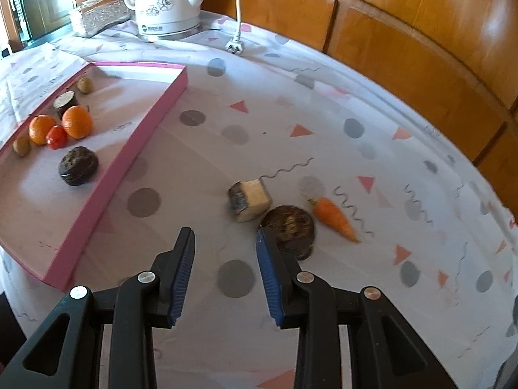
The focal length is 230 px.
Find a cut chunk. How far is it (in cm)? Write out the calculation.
Location: (250, 201)
Edge pixels: (230, 207), (267, 192)
Apparent size = √((267 − 230)² + (207 − 192)²) = 40 px
Actual size ≈ 3.3 cm
Distance = focal length × actual size / apparent size = 230 × 3.3 / 40 = 19.0 cm
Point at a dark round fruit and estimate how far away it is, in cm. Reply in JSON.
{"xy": [289, 224], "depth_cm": 16.8}
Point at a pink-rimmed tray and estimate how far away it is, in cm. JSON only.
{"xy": [141, 136], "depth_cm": 22.2}
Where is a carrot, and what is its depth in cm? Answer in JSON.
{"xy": [333, 218], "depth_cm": 19.2}
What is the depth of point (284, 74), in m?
0.310
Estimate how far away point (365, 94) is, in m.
0.319
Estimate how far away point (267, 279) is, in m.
0.090
